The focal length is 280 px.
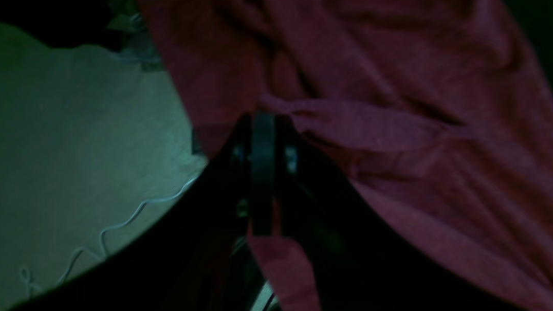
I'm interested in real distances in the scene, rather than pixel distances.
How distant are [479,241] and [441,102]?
88mm

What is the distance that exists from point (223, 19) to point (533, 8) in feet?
0.63

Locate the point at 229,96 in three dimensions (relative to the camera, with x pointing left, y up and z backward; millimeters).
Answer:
(33, 41, -198)

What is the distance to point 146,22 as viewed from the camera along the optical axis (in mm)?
210

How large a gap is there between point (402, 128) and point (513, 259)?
0.10 m

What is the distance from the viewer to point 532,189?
0.17m

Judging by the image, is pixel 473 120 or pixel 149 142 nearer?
pixel 473 120

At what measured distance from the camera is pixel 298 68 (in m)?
0.19

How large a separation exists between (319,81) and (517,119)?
11.9 cm

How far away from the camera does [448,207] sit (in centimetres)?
17.6

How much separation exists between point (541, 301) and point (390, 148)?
0.415 feet

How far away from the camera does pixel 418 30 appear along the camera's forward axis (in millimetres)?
177

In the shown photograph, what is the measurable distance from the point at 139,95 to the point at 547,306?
1.082 feet

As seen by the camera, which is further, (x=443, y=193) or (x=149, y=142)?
(x=149, y=142)

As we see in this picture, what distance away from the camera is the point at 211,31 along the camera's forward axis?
0.20 metres

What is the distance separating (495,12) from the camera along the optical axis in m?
0.17

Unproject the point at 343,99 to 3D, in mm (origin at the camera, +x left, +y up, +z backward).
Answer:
(-44, 36, -185)

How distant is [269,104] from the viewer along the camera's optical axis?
7.54 inches

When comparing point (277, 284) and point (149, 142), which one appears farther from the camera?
point (149, 142)

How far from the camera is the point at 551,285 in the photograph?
168 millimetres

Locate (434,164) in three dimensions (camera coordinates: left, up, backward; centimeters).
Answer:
(-9.8, -0.5, -17.7)
